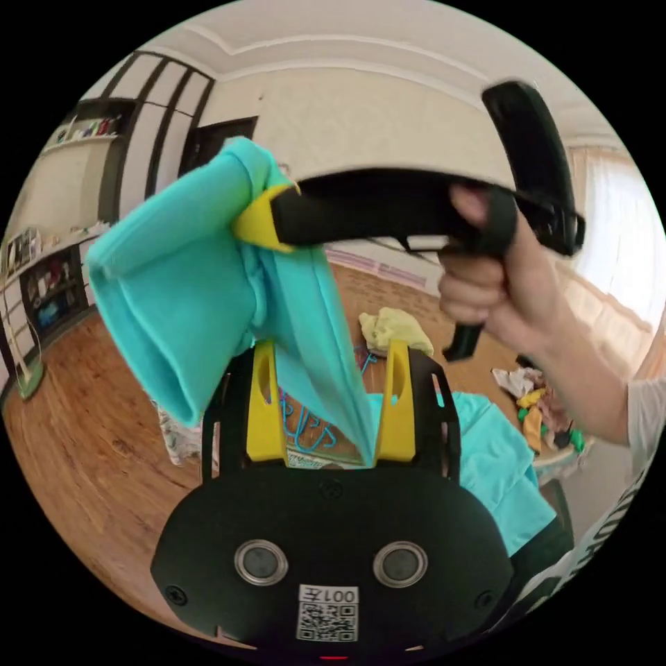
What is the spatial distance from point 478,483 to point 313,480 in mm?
531

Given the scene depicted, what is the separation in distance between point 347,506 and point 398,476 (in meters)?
0.02

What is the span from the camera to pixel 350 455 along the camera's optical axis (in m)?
0.37

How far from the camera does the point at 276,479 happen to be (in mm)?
48

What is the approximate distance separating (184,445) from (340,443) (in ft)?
1.67

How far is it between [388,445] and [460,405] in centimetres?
65.1

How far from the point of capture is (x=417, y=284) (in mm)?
2075

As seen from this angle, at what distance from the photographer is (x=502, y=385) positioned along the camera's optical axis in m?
0.75

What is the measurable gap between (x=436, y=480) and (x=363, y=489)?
23mm

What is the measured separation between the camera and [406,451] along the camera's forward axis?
0.06m

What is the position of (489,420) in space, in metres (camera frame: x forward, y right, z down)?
(0.501, 0.507, 0.275)

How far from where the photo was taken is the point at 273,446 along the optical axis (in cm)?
6.3

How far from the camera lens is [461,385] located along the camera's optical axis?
68.3 centimetres

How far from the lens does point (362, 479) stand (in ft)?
0.16

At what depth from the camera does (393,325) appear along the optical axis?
752mm

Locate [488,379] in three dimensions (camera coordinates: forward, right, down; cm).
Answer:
(78.2, 74.5, 20.8)

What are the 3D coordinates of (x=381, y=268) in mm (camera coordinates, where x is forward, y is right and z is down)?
(2052, 479, -757)
